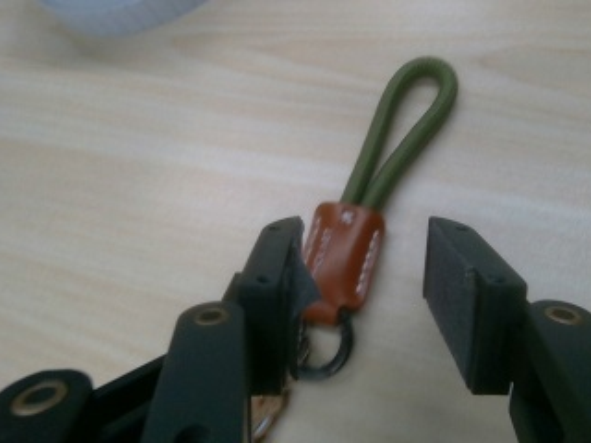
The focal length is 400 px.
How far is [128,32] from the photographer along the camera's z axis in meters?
0.211

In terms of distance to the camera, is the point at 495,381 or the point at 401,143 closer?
the point at 495,381

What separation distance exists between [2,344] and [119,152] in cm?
9.6

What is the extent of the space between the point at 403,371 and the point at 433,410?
14 millimetres

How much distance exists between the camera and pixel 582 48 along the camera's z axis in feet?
0.453

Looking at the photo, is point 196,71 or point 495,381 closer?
point 495,381

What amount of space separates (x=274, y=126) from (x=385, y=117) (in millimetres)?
47

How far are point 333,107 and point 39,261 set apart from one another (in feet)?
0.482

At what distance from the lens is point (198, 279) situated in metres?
0.162

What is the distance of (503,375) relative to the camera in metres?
0.072

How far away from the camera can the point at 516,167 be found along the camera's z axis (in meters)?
0.135

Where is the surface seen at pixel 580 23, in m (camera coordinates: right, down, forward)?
(0.107, -0.074, 0.141)

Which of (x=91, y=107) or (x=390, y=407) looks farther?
(x=91, y=107)

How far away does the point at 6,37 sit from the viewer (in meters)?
0.239

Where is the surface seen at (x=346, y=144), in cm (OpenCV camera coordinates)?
(2.0, -3.0, 15.7)

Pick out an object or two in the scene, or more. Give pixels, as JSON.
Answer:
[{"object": "dark ring", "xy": [329, 351]}]

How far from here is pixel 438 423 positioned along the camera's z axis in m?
0.123

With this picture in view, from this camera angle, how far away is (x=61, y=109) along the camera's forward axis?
0.210m
